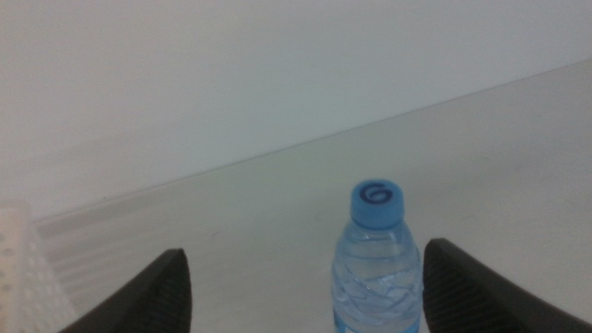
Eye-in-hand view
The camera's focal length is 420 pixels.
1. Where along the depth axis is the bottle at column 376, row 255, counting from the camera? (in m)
0.253 m
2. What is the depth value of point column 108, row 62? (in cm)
45.2 cm
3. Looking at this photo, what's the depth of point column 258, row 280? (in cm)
41.5 cm
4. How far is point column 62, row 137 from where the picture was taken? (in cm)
48.0 cm
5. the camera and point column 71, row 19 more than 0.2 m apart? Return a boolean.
true
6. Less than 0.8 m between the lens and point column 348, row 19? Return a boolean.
true
